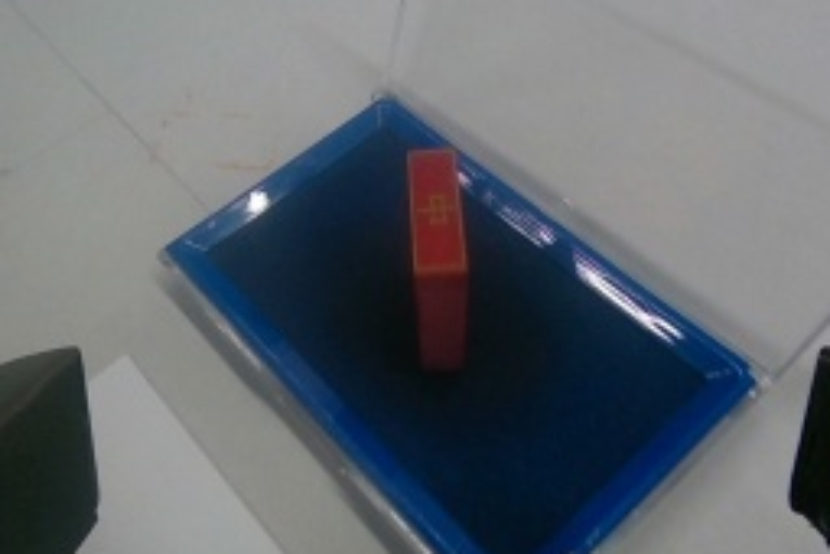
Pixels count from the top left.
Operator: What would the red stamp seen at (437, 255) measure tip to tip?
Options: 5 cm | 10 cm
Robot: 5 cm
Operator: Judging by the image, how wide do you think the red stamp seen at (437, 255) is? Answer in cm. No need to be exact.
Robot: 1 cm
Operator: Would you say the blue case seen at (597, 428) or the red stamp seen at (437, 255) is farther from the camera?
Options: the red stamp | the blue case
Robot: the blue case
